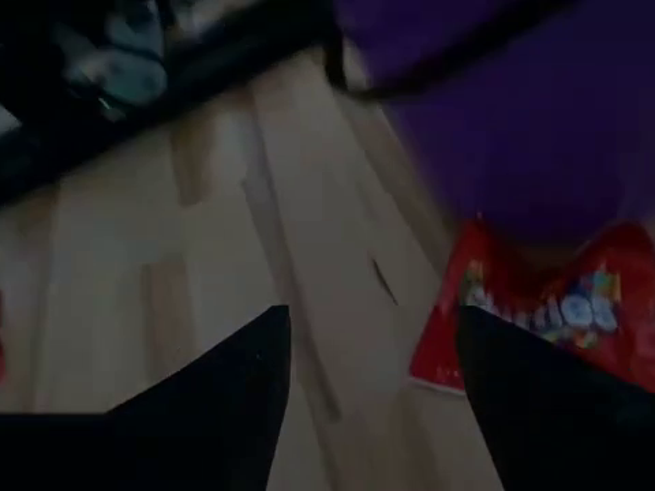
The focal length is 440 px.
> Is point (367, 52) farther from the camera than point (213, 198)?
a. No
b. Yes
a.
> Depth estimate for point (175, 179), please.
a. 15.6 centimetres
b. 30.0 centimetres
b.
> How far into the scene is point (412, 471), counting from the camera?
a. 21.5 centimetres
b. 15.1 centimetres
b.
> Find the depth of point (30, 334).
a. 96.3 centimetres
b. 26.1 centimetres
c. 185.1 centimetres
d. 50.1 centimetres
b.
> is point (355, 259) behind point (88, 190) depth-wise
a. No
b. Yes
a.
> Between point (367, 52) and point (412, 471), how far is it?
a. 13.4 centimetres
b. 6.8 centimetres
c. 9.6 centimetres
a.
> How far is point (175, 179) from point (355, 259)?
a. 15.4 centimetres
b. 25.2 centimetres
a.
